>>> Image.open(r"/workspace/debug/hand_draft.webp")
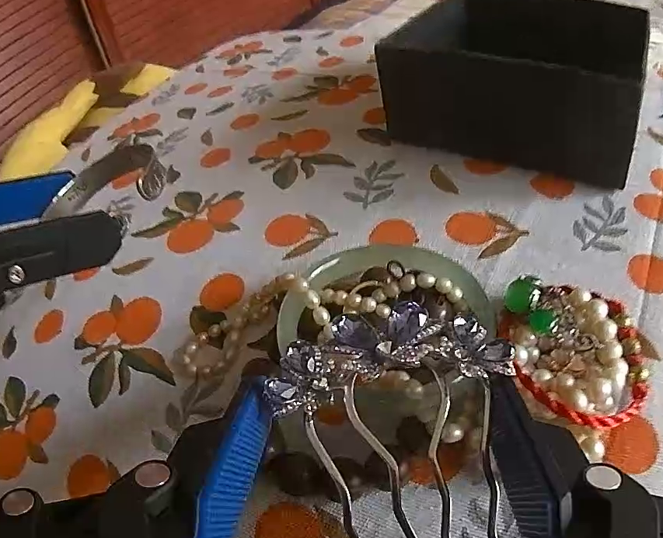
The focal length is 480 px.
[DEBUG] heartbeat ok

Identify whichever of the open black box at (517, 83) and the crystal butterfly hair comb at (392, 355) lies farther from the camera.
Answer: The open black box
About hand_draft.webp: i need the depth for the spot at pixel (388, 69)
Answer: 216 mm
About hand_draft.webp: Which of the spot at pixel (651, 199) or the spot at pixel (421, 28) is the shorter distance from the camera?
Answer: The spot at pixel (651, 199)
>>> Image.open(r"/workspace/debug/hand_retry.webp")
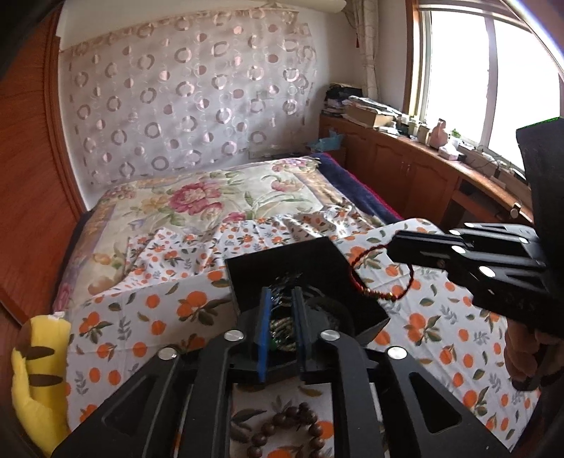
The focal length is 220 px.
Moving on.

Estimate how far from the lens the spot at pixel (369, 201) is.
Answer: 974 mm
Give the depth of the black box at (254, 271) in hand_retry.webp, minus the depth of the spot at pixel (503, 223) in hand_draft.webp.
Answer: 51 mm
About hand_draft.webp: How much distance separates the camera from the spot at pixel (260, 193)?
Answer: 244 mm
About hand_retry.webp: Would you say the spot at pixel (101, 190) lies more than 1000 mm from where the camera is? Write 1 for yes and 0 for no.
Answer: 1
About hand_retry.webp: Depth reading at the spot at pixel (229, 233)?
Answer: 760 mm
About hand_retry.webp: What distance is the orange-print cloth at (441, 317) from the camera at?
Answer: 222 mm
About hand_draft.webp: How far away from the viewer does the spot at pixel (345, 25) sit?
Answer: 1034 mm
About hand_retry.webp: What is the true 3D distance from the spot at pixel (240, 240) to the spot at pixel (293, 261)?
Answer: 513 mm
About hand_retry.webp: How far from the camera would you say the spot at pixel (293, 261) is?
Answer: 259 mm
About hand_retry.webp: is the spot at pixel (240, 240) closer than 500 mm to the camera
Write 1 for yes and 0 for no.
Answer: 0
